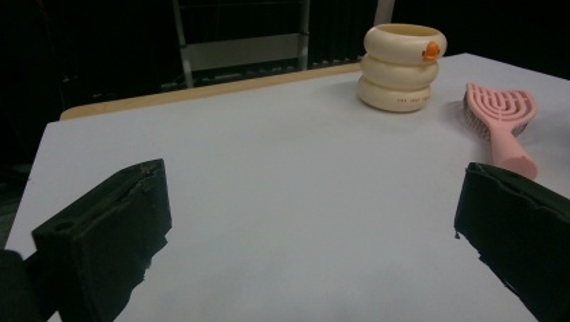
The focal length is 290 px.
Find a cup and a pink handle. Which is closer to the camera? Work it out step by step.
Cup: pixel (405, 46), depth: about 34.9 cm
Pink handle: pixel (511, 157), depth: about 26.0 cm
Comparison: 26.0 < 34.9
Answer: pink handle
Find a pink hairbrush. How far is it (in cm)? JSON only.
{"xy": [499, 110], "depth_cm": 34.5}
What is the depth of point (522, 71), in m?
0.554
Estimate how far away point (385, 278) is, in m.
0.194
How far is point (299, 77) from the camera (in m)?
0.573
